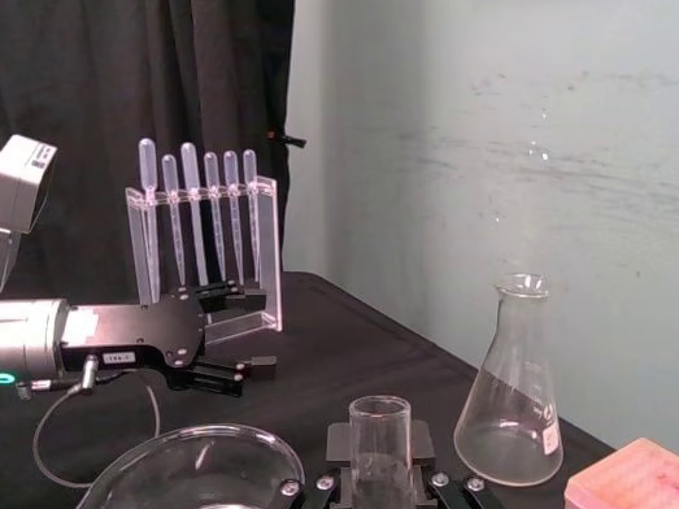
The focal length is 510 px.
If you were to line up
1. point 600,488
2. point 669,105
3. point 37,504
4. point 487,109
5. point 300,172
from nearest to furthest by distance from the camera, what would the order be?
point 600,488, point 37,504, point 669,105, point 487,109, point 300,172

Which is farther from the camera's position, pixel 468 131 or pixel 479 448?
pixel 468 131

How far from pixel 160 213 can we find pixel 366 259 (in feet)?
1.613

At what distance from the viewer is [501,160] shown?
0.841 meters

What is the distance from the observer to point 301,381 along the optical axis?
1.785 ft

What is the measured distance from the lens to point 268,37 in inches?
44.58

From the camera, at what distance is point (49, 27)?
1.026 m

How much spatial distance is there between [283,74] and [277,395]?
0.877m

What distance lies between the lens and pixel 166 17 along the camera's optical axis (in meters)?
0.958

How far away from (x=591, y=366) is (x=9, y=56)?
120.2cm

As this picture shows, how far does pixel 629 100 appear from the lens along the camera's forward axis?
25.39 inches

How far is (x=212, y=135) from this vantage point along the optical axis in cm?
90.3

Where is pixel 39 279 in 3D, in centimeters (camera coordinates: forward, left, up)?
(114.5, 67.0, -5.7)

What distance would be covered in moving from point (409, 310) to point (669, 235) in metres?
0.601

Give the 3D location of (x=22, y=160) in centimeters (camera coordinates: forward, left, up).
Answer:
(28.3, 17.5, 5.2)

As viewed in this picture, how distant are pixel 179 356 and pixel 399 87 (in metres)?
0.827

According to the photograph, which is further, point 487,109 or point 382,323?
point 487,109

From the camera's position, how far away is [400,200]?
1107mm

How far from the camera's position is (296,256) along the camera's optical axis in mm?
1619

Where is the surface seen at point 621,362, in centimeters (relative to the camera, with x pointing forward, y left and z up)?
(71.1, -39.9, -15.4)

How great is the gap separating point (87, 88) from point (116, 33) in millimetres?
130

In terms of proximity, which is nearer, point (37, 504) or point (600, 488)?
point (600, 488)

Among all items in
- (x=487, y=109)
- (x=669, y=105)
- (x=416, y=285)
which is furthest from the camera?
(x=416, y=285)
